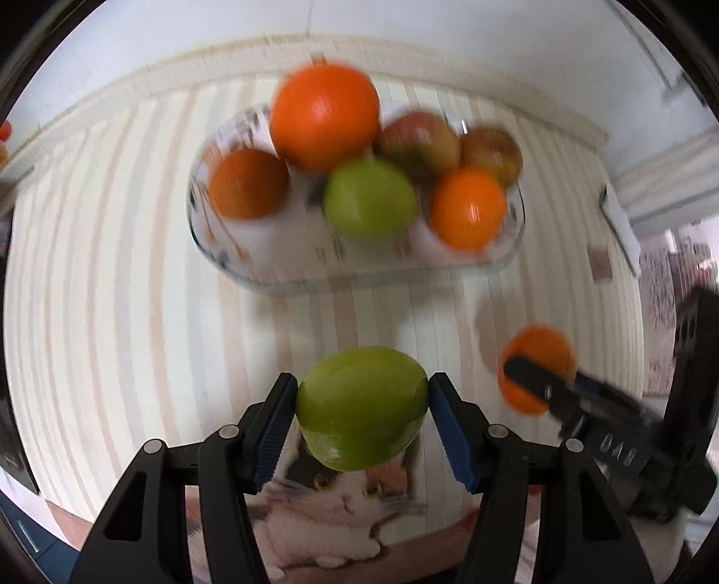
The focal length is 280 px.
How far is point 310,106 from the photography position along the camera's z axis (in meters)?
0.142

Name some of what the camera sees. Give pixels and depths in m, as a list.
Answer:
- green apple (362,407): 0.095 m
- oval plate (252,265): 0.185 m

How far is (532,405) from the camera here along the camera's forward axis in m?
0.144

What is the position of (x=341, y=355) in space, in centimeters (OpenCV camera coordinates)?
(-0.8, 2.0, 11.1)

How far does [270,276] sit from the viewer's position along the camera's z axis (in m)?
0.197

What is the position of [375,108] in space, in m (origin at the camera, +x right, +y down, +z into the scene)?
(0.010, -0.137, 0.157)

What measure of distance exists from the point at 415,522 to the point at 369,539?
0.047m

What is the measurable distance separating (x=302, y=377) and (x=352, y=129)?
7.01 inches

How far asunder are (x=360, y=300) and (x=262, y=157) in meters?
0.126

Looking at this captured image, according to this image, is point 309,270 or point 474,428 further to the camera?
point 309,270

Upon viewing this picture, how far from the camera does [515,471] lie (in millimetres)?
53

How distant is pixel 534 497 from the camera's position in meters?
0.171

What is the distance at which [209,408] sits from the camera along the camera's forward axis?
178mm

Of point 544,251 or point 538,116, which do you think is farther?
point 538,116

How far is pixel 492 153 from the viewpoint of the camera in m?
0.181

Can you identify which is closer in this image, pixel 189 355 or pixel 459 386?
pixel 189 355

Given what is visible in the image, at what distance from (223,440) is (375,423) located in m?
0.054

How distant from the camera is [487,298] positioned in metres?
0.235
